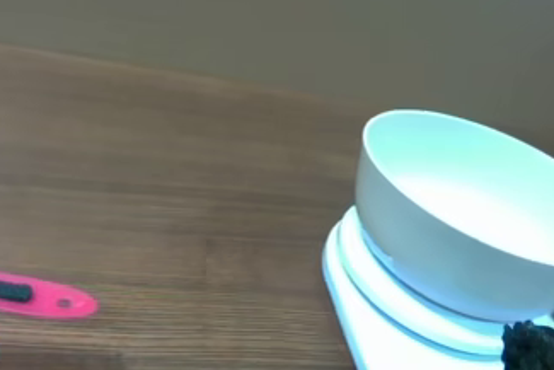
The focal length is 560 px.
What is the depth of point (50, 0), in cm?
56.3
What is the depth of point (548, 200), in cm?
39.0
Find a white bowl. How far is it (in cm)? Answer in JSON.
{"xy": [527, 236], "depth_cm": 39.2}
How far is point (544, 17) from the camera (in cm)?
65.5
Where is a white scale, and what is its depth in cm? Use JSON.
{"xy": [425, 357], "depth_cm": 30.9}
